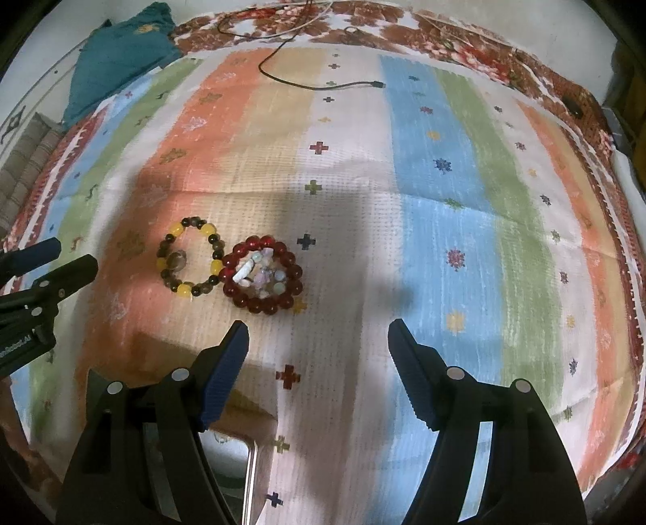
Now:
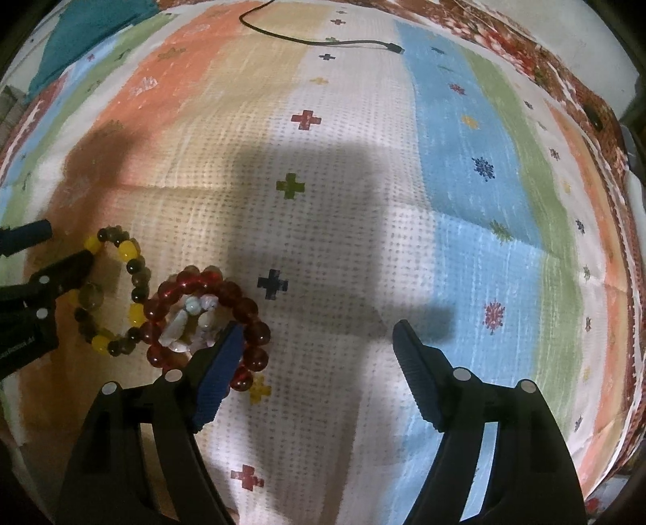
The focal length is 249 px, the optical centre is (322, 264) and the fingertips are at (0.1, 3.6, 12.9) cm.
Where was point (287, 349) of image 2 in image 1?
[317, 277]
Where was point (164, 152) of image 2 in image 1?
[226, 170]
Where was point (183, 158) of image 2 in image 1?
[242, 174]
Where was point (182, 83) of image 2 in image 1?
[227, 122]
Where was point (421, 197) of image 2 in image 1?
[392, 187]
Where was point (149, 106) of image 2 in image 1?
[205, 139]
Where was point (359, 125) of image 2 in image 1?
[353, 148]
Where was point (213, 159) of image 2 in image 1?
[263, 174]
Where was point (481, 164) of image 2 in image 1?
[440, 163]
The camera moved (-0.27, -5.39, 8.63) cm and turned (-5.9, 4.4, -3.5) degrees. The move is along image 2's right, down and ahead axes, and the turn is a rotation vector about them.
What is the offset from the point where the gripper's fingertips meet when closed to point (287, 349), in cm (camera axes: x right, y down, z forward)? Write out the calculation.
Match in image 1: (317, 277)
Lens distortion: small
Without the rotation = (317, 277) rotated by (5.9, -4.4, 3.5) degrees = (298, 250)
Disparity in y = 250 - 349 = -99 px
Pixels from centre = 250 - 264 = -14 px
Depth = (focal length · move down - pixels from centre · move ahead) / disparity = (249 · (-5.39) - (-14) · 8.63) / (-99) = (-1342.11 - (-120.82)) / (-99) = -1221.29 / (-99) = 12.3 cm
Right of the camera ≈ -1.8 cm
Down from the camera ≈ 4.4 cm
From the fingertips = (right, down, depth) - fingertips = (-1.8, 4.4, 12.3) - (0.1, 3.6, 12.9) = (-1.9, 0.8, -0.6) cm
Would closing now pinch that exact spot? yes
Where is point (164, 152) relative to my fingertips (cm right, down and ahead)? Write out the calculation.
Match in image 1: (226, 170)
Lens distortion: too large to triangulate
Depth by eye ≈ 13.9 cm
Right of the camera ≈ -11.4 cm
Down from the camera ≈ -8.1 cm
From the fingertips = (right, down, depth) - fingertips = (-11.4, -8.1, 13.9) - (0.1, 3.6, 12.9) = (-11.5, -11.7, 1.0) cm
Would closing now pinch that exact spot? no
